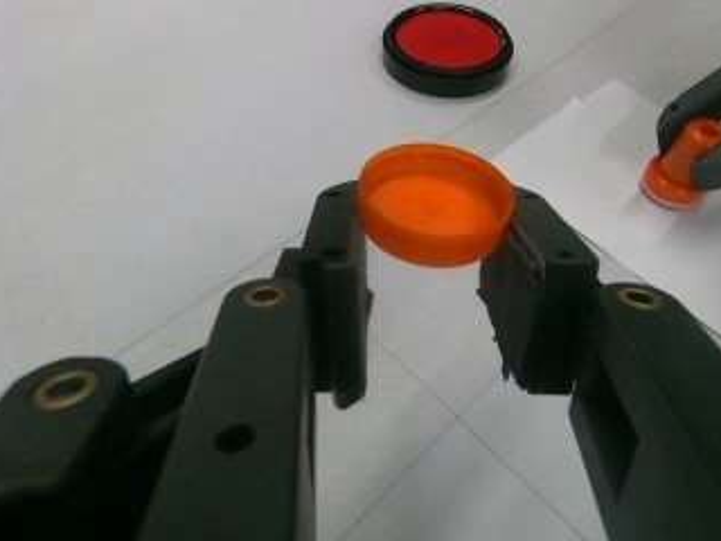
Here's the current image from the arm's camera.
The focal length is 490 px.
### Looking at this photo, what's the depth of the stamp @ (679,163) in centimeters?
19.1

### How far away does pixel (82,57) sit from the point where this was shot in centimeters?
26.5

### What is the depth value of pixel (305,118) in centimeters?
23.8

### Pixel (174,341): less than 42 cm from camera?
yes

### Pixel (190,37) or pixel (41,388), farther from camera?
pixel (190,37)

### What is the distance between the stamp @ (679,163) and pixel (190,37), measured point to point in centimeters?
25.5

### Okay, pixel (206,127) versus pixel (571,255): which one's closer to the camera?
pixel (571,255)

